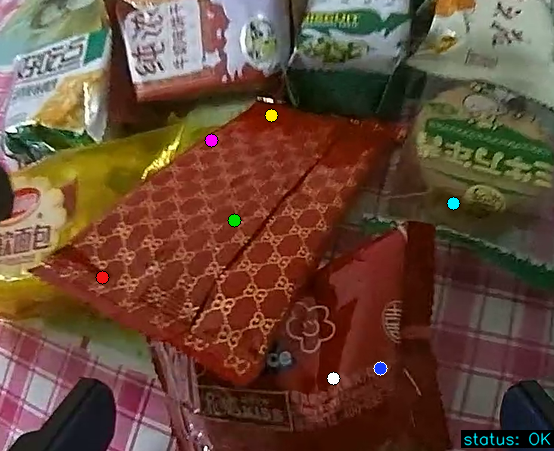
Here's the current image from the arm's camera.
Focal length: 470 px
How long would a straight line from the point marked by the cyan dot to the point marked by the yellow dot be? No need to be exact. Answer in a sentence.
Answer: The 3D distance between the point marked by the cyan dot and the point marked by the yellow dot comes to 7 cm.
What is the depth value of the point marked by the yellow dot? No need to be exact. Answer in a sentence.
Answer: From the viewpoint of this photo, the point marked by the yellow dot is 16 cm away.
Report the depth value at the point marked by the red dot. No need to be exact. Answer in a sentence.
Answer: The estimated depth of the point marked by the red dot from the camera is 10 cm.
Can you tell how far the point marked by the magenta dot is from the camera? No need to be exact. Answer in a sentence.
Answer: Relative to the camera, the point marked by the magenta dot sits at a depth of 15 cm.
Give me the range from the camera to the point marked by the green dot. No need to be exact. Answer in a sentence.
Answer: The camera sees the point marked by the green dot at a depth of 11 cm.
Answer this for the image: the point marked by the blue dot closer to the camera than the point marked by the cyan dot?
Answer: yes
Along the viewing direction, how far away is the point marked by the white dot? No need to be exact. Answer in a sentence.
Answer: The camera's distance to the point marked by the white dot comes out to 10 cm.
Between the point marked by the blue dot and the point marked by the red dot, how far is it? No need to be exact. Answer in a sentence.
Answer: The Euclidean distance from the point marked by the red dot to the point marked by the blue dot measures 7 cm.
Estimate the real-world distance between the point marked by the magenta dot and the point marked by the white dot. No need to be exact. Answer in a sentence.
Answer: Taking depth into account, the point marked by the magenta dot and the point marked by the white dot are 8 cm apart.
